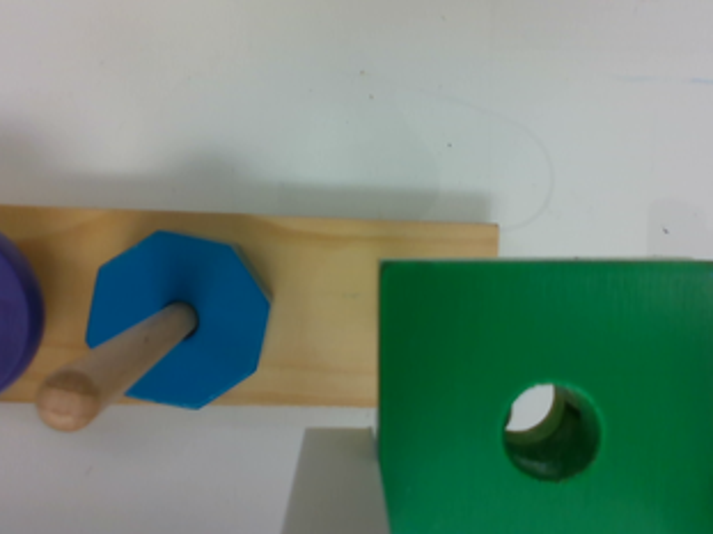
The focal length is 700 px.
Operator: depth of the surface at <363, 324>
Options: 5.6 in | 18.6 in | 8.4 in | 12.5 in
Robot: 12.5 in
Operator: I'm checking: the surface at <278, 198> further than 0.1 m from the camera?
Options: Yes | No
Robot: Yes
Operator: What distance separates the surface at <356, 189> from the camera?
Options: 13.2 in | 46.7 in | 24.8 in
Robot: 13.2 in
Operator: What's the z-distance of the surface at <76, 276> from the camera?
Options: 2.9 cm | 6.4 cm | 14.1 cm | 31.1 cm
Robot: 31.1 cm
